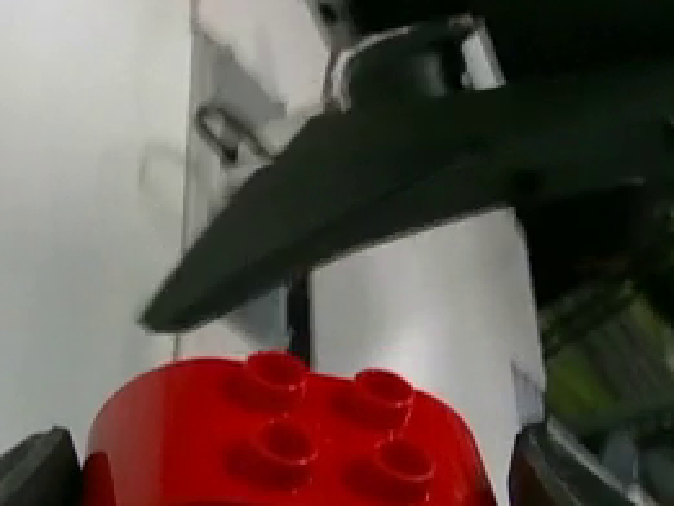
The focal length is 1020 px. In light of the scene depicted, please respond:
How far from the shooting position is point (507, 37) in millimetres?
219

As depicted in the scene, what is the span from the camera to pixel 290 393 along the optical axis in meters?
0.138

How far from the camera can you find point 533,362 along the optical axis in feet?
3.515

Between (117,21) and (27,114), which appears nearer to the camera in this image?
(27,114)

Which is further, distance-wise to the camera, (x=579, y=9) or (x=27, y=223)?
(x=27, y=223)

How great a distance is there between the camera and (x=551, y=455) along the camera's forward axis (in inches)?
5.06

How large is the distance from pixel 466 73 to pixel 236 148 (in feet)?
1.285

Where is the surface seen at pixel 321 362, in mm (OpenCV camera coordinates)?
(-10, 70, 640)

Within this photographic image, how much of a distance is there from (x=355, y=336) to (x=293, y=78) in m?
0.198

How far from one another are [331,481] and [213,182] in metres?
0.480

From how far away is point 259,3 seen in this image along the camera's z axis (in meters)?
0.744

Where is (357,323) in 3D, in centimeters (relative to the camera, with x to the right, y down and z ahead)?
(1.4, 5.1, 70.8)

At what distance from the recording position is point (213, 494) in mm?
122

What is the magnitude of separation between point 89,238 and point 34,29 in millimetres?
107

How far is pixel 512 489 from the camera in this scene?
0.140 m

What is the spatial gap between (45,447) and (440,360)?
713 mm

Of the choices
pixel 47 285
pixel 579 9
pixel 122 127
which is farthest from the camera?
pixel 122 127

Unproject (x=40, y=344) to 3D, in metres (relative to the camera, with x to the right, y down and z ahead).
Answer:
(-0.126, 0.039, 0.427)

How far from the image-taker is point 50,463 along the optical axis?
13.1cm

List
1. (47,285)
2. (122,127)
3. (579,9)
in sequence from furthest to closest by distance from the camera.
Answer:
1. (122,127)
2. (47,285)
3. (579,9)

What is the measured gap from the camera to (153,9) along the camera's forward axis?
1.993 feet
